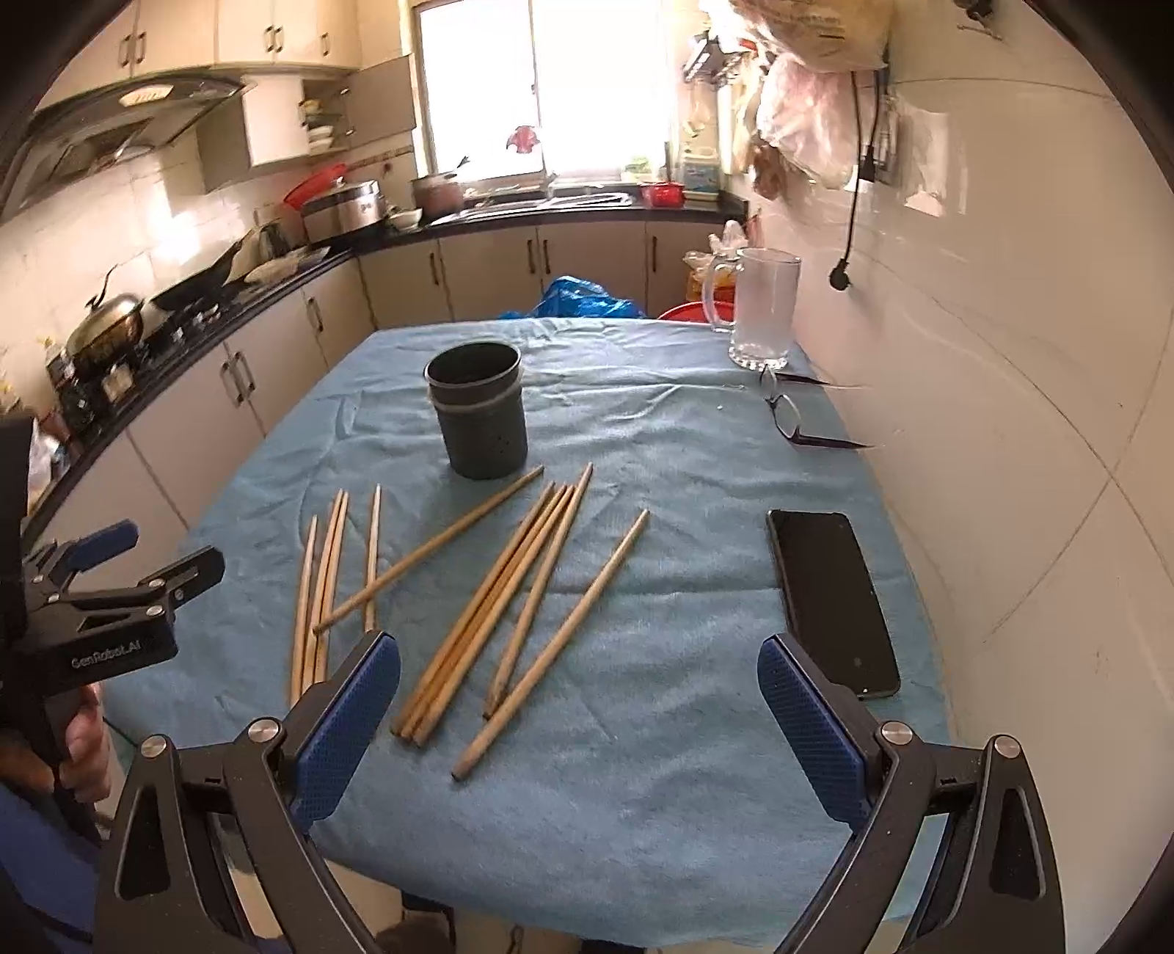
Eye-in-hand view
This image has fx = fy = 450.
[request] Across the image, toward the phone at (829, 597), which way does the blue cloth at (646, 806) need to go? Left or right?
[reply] right
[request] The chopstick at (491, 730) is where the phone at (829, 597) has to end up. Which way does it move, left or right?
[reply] left
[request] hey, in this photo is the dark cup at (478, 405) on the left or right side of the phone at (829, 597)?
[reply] left
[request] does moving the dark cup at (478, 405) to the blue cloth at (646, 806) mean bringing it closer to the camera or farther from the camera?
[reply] closer
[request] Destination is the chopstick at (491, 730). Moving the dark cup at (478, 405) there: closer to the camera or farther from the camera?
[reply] closer
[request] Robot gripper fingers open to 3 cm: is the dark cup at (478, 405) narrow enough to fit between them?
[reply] no
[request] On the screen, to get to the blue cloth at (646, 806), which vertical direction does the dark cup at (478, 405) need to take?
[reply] down
